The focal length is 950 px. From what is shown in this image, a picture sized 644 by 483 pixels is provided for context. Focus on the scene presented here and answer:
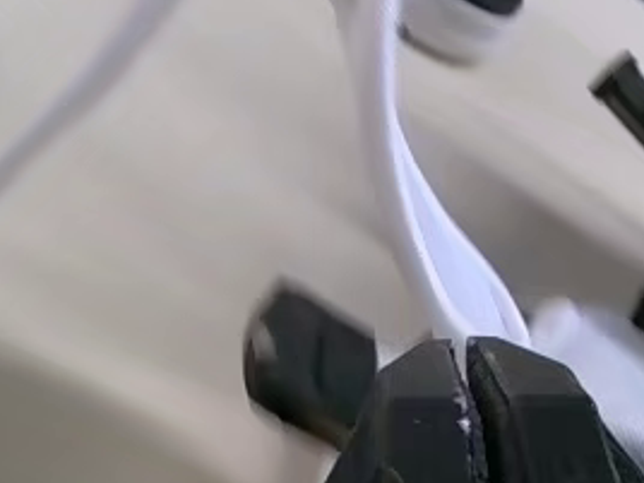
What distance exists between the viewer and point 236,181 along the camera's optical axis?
0.239 metres

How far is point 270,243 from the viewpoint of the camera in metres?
0.230

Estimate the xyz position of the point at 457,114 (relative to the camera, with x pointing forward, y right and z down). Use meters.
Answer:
(0.353, 0.051, -0.047)

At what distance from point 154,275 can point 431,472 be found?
0.141m

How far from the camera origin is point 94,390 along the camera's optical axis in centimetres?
17.2

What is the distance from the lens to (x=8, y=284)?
17.8 centimetres

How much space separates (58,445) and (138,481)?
15 millimetres

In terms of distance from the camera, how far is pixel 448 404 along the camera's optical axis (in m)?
0.075

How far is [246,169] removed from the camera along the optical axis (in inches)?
9.64

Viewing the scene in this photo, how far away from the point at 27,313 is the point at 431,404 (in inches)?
4.69

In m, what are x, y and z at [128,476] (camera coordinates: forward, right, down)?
(0.164, -0.034, 0.041)

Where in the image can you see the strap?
(402, 181)

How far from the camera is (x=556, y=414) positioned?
73 millimetres

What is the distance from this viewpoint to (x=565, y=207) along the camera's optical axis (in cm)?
35.1
